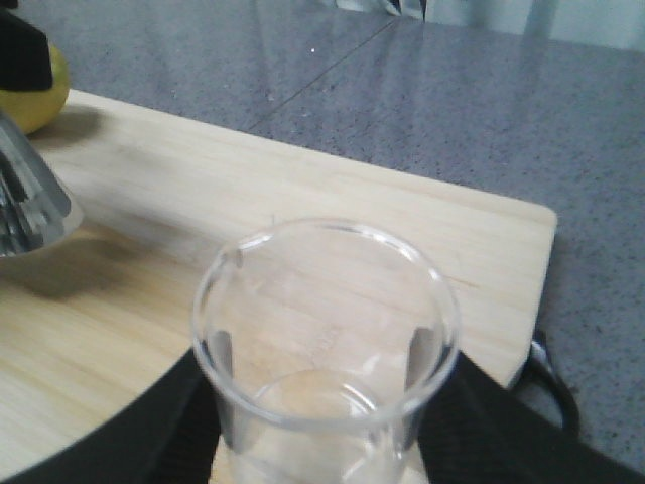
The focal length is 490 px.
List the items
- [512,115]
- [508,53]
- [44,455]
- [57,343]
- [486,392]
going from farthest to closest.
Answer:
[508,53]
[512,115]
[57,343]
[44,455]
[486,392]

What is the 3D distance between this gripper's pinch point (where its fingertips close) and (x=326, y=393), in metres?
0.015

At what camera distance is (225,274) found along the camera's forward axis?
0.348ft

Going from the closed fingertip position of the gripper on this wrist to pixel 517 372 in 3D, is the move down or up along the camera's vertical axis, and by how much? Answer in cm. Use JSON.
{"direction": "down", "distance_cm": 1.9}

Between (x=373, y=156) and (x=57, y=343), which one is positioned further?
(x=373, y=156)

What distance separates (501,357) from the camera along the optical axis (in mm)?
180

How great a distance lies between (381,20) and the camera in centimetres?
54.8

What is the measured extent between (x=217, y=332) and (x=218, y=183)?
0.180 m

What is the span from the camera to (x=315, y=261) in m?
0.113

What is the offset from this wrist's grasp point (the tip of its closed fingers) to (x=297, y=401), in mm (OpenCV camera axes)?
(-8, 12, 10)

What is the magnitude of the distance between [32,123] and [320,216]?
0.612 feet

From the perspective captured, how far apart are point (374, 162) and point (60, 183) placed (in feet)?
0.603

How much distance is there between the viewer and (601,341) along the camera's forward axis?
0.206 meters

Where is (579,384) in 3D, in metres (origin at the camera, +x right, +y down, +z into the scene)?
(0.097, 0.059, 0.191)

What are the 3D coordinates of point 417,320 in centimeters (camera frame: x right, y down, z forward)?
(2.0, 1.9, 10.6)

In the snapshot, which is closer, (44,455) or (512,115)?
(44,455)

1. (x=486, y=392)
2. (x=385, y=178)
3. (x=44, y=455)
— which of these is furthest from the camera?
(x=385, y=178)

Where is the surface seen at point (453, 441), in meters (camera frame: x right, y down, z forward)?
(0.023, 0.037, 0.089)

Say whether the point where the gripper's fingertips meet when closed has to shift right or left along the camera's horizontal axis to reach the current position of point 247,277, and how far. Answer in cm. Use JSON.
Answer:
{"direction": "left", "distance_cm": 1.8}

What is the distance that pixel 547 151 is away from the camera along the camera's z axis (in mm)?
327

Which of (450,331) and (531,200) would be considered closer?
(450,331)

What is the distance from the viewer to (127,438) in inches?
2.83

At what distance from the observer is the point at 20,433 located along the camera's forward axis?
16.0cm

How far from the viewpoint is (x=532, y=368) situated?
0.185m

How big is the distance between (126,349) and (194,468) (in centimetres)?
11.3

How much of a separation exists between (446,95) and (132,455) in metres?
0.378

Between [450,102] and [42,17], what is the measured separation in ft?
1.563
